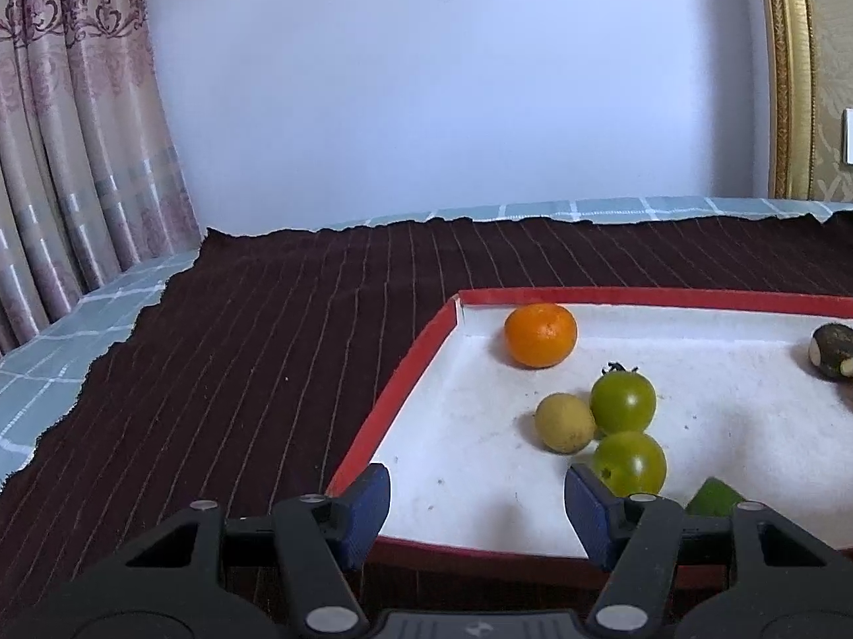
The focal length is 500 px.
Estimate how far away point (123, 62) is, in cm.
76.8
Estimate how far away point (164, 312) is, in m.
0.468
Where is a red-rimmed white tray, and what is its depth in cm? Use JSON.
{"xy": [745, 412], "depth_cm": 24.0}
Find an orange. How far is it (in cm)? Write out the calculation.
Position in the image: (539, 332)
Endpoints: (505, 335), (576, 335)
Size in pixels = 576 - 505 = 71 px
True size ≈ 4.3 cm
Distance = focal length × true size / size in pixels = 500 × 4.3 / 71 = 30.3 cm
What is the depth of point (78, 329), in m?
0.495
